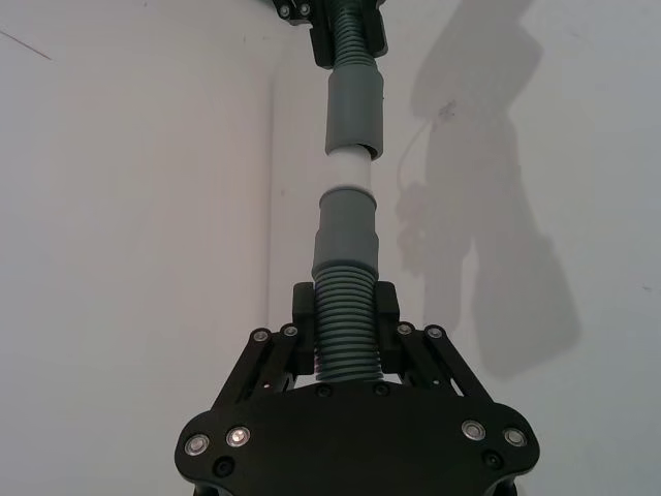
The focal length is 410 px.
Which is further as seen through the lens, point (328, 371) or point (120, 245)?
point (120, 245)

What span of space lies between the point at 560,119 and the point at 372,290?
0.632 ft

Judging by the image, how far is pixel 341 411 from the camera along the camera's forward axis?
10.7 centimetres

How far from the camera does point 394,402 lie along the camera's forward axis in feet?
0.356

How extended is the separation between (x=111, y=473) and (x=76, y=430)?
54mm

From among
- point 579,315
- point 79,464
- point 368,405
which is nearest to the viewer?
point 368,405

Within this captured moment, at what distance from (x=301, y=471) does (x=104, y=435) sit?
39.9cm

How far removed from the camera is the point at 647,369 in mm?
187

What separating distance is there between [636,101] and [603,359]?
0.143m

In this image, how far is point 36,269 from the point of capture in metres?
0.405

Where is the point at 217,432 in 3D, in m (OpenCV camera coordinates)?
(-0.028, 0.046, 0.102)

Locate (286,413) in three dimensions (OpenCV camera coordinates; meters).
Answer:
(-0.011, 0.043, 0.107)

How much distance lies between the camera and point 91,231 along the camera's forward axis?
1.471 feet

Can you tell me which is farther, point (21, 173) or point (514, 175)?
point (21, 173)

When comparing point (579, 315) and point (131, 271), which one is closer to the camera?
point (579, 315)

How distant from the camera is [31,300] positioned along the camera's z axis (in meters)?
0.395

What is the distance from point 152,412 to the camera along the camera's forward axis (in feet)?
1.428

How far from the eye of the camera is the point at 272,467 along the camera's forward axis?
94 millimetres

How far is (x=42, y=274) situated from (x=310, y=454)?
42.3 centimetres

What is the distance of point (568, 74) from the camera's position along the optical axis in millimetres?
263

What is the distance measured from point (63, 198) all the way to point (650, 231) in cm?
51.2

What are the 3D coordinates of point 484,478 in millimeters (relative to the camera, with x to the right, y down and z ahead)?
(35, 51, 90)

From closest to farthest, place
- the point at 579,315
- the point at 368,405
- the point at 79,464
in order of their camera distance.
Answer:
1. the point at 368,405
2. the point at 579,315
3. the point at 79,464
